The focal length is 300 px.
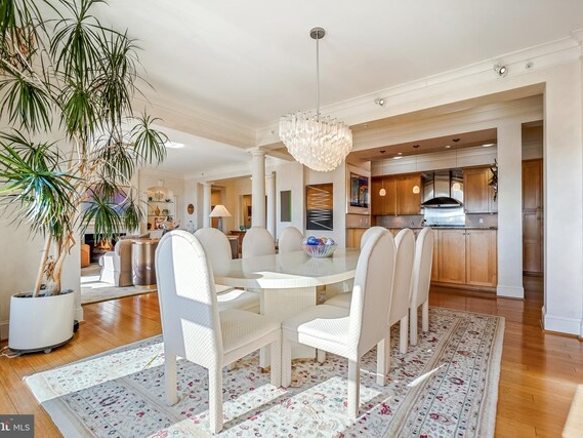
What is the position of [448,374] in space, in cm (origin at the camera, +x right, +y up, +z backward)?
(104, -103, -196)

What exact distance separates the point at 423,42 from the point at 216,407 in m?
3.22

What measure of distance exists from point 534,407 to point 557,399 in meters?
0.21

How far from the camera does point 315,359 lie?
7.17 ft

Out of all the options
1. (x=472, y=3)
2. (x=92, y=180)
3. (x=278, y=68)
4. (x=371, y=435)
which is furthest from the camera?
(x=278, y=68)

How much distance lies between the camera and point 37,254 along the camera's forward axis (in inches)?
112

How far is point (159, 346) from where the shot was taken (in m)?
2.45

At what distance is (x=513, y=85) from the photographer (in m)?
2.97

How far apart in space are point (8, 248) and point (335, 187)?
4.70 meters

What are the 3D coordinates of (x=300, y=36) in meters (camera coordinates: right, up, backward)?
(0.08, 1.60, -2.60)

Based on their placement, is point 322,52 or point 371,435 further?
point 322,52

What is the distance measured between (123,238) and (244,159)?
11.6 feet

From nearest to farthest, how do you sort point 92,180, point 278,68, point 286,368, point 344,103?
1. point 286,368
2. point 92,180
3. point 278,68
4. point 344,103

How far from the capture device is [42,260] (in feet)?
7.74

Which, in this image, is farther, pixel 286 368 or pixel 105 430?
pixel 286 368

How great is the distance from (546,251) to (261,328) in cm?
291

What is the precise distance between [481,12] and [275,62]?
1.79m

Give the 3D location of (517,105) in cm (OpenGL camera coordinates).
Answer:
(305, 153, -398)

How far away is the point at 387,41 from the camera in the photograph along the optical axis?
8.76 ft

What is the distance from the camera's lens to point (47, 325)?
7.70 ft

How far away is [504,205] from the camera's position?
4.14 meters

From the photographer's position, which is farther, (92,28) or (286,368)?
(92,28)

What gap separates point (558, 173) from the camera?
2786 millimetres
